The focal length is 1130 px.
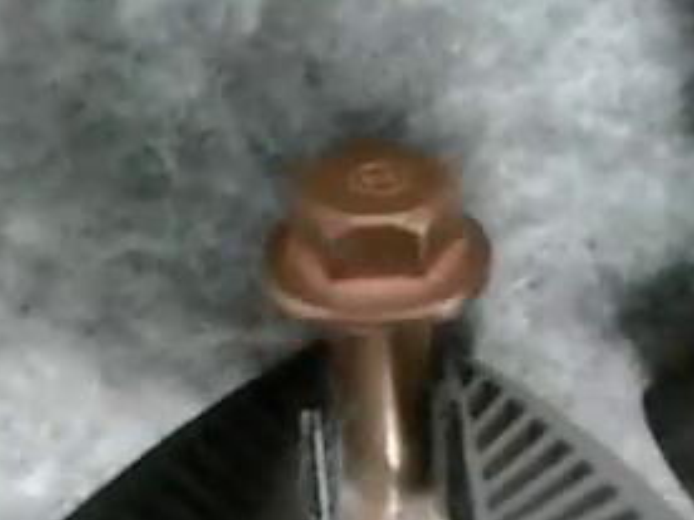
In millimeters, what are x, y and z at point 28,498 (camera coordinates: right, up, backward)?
(-35, -27, -129)

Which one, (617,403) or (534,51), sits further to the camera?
(617,403)

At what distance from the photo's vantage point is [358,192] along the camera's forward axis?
0.327ft

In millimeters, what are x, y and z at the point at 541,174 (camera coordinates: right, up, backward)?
(18, 8, -103)

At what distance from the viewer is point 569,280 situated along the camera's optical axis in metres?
0.109

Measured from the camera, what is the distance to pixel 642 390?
0.115 metres

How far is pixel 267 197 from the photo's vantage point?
0.349 ft

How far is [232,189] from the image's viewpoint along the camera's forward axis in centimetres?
10.6

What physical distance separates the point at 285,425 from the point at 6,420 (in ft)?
0.105

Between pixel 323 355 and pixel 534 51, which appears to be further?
pixel 323 355

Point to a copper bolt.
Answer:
[378, 242]

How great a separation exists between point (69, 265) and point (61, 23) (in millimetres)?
25

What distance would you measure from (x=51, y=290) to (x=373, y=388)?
33 millimetres

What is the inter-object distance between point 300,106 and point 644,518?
0.046 m

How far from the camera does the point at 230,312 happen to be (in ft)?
0.374

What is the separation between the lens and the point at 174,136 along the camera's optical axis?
10.3cm

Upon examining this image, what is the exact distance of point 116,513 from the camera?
102 millimetres
